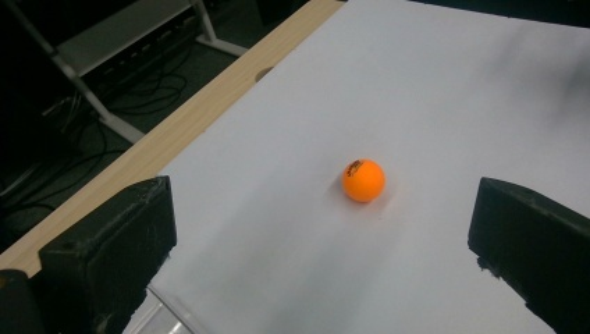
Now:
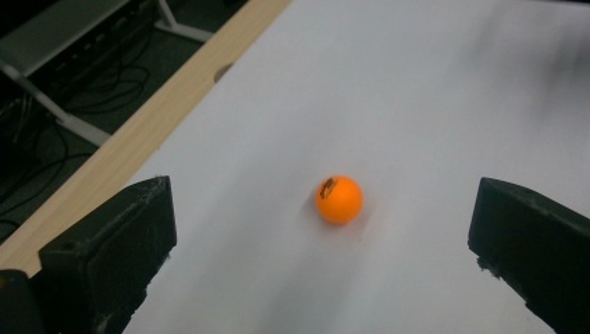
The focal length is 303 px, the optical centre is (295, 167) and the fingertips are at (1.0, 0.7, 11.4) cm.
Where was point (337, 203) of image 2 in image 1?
[361, 181]
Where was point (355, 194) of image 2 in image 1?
[378, 175]
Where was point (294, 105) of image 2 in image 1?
[327, 102]
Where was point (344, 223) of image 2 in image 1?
[367, 201]
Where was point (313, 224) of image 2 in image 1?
[339, 201]
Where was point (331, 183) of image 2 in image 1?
[358, 163]
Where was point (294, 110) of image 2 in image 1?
[327, 107]
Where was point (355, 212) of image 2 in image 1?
[377, 191]
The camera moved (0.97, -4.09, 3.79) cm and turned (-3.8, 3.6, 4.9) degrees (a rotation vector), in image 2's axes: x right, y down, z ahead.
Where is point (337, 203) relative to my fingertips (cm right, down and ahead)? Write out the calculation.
Match in image 1: (361, 181)
Lens distortion: small
Without the rotation = (361, 181) rotated by (3.8, -3.6, -4.9) degrees = (341, 156)
Parallax in y = 156 − 203 = -47 px
Pixels from centre = 156 − 167 = -11 px
Depth = (focal length × move down − pixels from centre × move ahead) ÷ parallax = (303 × (-4.09) − (-11) × 3.79) ÷ (-47) = (-1239.27 − (-41.69)) ÷ (-47) = -1197.58 ÷ (-47) = 25.5 cm
Right of the camera = (x − centre x) × depth ÷ focal length = (337 − 295) × 25.5 ÷ 303 = 3.5 cm
Down from the camera = (y − centre y) × depth ÷ focal length = (203 − 167) × 25.5 ÷ 303 = 3.0 cm
From the fingertips = (right, down, depth) − fingertips = (3.5, 3.0, 25.5) − (1.0, 0.7, 11.4) = (2.5, 2.3, 14.1) cm
Would closing now pinch that exact spot? no
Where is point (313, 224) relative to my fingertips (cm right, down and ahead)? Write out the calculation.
Match in image 1: (339, 201)
Lens distortion: small
Without the rotation = (339, 201) rotated by (3.8, -3.6, -4.9) degrees = (321, 178)
Parallax in y = 178 − 224 = -46 px
Pixels from centre = 178 − 167 = 11 px
Depth = (focal length × move down − pixels from centre × move ahead) ÷ parallax = (303 × (-4.09) − 11 × 3.79) ÷ (-46) = (-1239.27 − 41.69) ÷ (-46) = -1280.96 ÷ (-46) = 27.8 cm
Right of the camera = (x − centre x) × depth ÷ focal length = (313 − 295) × 27.8 ÷ 303 = 1.7 cm
Down from the camera = (y − centre y) × depth ÷ focal length = (224 − 167) × 27.8 ÷ 303 = 5.2 cm
From the fingertips = (right, down, depth) − fingertips = (1.7, 5.2, 27.8) − (1.0, 0.7, 11.4) = (0.7, 4.5, 16.4) cm
Would closing now pinch that exact spot? no
